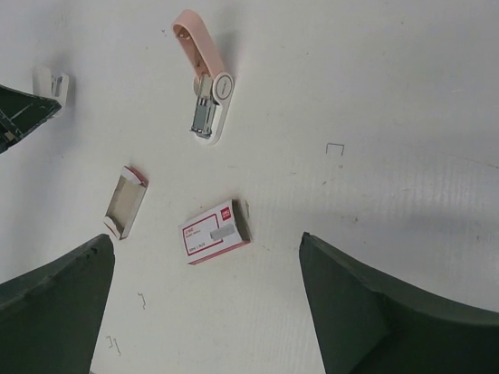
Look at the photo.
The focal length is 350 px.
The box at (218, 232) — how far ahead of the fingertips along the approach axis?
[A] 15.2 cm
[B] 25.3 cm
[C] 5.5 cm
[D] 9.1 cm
D
